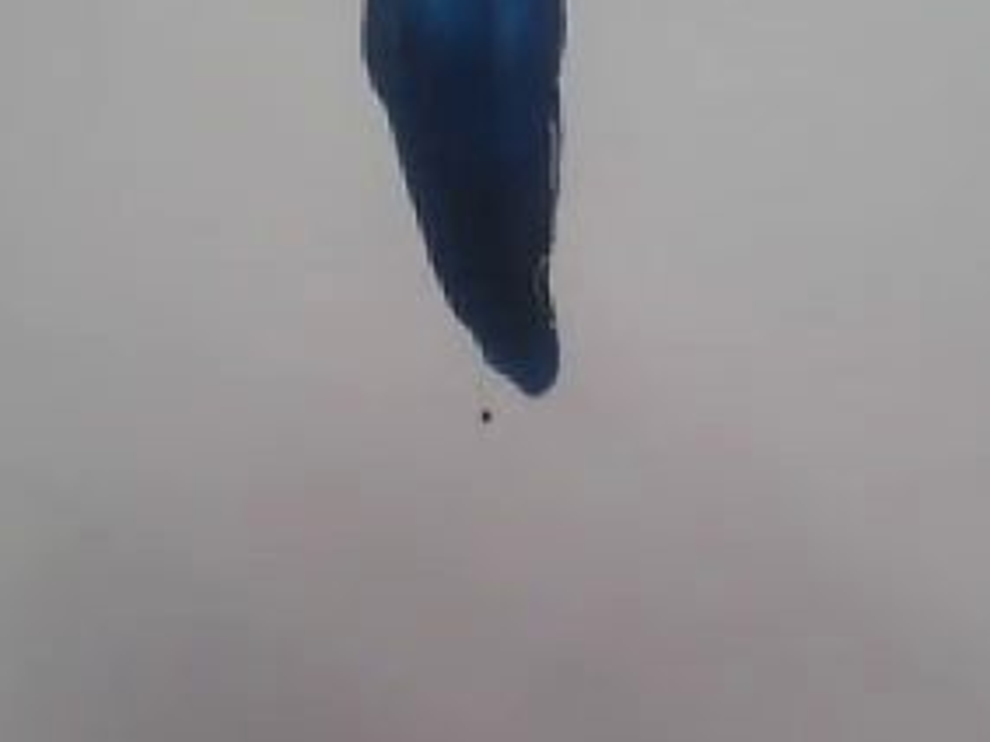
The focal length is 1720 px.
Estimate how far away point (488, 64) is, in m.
0.166
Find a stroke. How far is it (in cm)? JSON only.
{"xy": [474, 85], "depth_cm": 16.5}
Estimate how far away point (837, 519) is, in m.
0.155
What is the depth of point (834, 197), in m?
0.169
